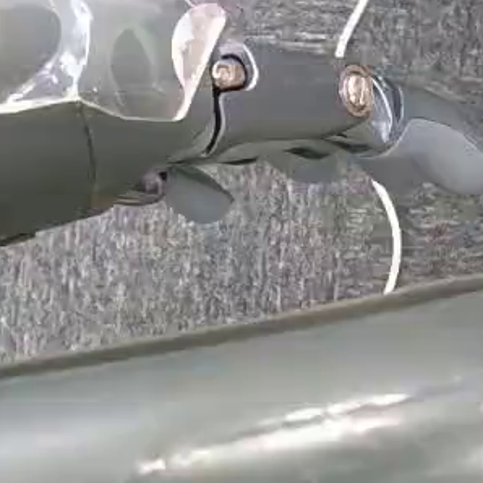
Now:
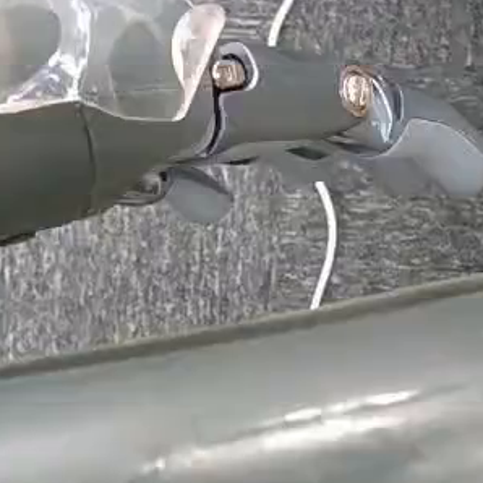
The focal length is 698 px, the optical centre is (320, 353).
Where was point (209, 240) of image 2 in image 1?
[272, 255]
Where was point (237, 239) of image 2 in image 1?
[300, 254]
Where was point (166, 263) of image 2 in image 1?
[228, 277]
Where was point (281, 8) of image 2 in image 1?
[349, 22]
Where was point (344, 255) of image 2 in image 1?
[409, 271]
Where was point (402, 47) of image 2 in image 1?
[472, 60]
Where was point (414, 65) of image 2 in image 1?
out of view
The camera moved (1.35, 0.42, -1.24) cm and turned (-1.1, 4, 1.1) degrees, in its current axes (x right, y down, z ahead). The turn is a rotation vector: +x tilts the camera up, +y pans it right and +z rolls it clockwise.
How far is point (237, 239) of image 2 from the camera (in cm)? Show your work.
Match in image 1: (300, 254)
Lens distortion: small
Without the rotation = (300, 254) rotated by (1.1, -4, -1.1) degrees = (249, 241)
Disparity in x = 249 - 237 = 12 px
Pixels from centre = 249 - 320 = -71 px
Depth = (focal length · move right - pixels from centre · move ahead) / disparity = (698 · 1.35 - (-71) · (-1.24)) / 12 = (942.3 - 88.04) / 12 = 854.26 / 12 = 71.2 cm
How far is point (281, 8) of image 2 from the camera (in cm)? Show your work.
Match in image 1: (349, 22)
Lens distortion: small
Without the rotation = (349, 22) rotated by (1.1, -4, -1.1) degrees = (294, 5)
Disparity in x = 294 - 281 = 13 px
Pixels from centre = 294 - 320 = -26 px
Depth = (focal length · move right - pixels from centre · move ahead) / disparity = (698 · 1.35 - (-26) · (-1.24)) / 13 = (942.3 - 32.24) / 13 = 910.06 / 13 = 70.0 cm
